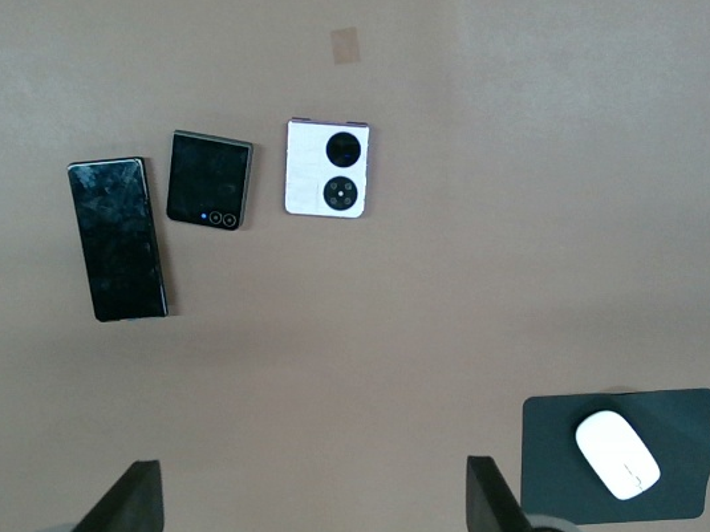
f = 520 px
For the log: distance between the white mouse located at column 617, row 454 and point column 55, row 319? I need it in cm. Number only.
59.5
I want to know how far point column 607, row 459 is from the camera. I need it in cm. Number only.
53.0
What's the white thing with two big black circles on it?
It's a folding phone, lying with its two round camera circles facing up.
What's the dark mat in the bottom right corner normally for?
It gives a computer mouse a smooth surface to glide on.
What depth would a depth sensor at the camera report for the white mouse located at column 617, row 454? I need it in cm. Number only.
52.9
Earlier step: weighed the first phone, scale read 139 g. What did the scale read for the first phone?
139 g
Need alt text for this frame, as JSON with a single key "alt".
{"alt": "Three phones and a computer mouse on a mat, spread over a plain beige surface, with dark gripper fingers at the bottom edge."}
